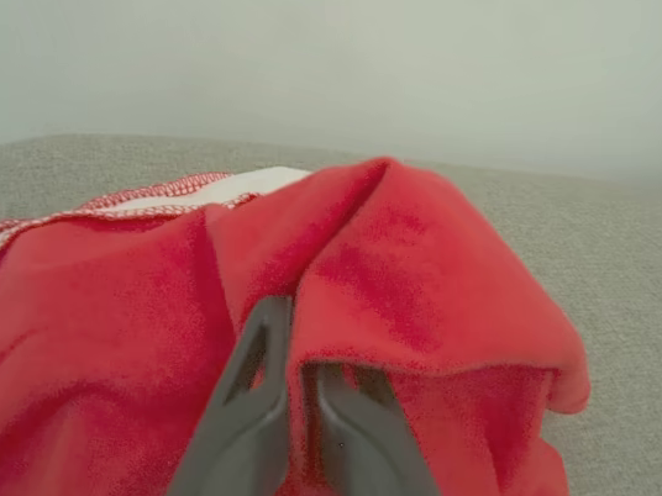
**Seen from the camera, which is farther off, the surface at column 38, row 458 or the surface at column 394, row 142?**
the surface at column 394, row 142

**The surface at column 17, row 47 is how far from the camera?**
15.1 in

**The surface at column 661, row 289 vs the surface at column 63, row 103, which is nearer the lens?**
the surface at column 661, row 289

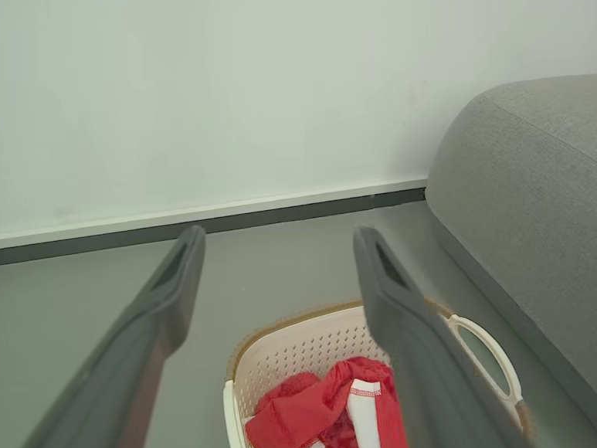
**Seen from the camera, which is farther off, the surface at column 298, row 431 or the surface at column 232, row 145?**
the surface at column 232, row 145

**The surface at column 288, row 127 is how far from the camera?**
28.1 in

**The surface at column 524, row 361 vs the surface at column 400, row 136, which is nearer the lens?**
the surface at column 524, row 361

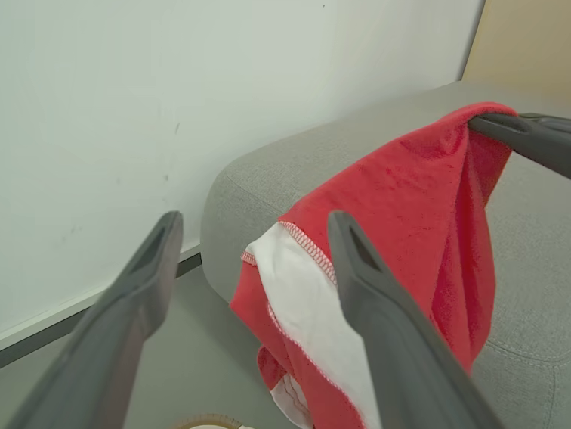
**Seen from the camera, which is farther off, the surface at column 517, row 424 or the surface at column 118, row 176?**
the surface at column 118, row 176

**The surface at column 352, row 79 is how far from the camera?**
38.8 in

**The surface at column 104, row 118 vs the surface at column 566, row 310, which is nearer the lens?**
the surface at column 566, row 310

